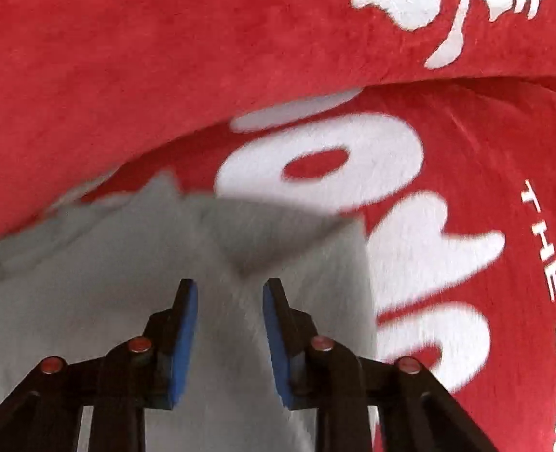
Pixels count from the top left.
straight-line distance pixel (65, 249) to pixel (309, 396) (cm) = 19.4
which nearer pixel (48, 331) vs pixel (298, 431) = pixel (298, 431)
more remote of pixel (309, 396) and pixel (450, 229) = pixel (450, 229)
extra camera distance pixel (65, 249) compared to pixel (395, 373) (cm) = 9.9
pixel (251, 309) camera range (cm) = 14.6
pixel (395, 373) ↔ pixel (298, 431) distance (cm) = 8.1
